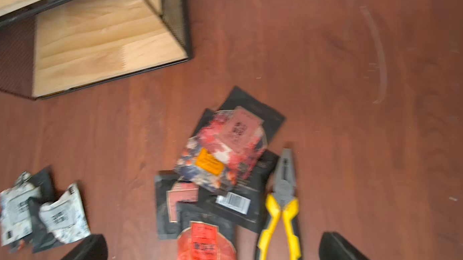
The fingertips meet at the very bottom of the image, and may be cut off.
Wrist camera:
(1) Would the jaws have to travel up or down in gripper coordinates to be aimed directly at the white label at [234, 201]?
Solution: Down
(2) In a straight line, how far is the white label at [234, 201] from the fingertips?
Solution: Around 17.0 cm
